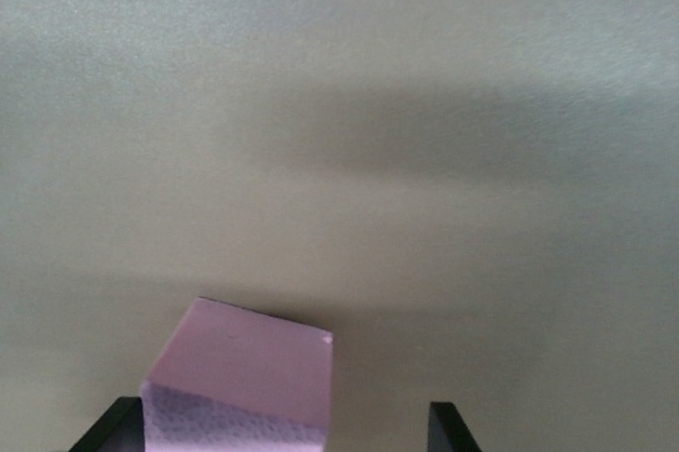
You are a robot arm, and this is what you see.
You point straight at the purple block @ x=236, y=388 after moving 1.6 centimeters left and 1.6 centimeters up.
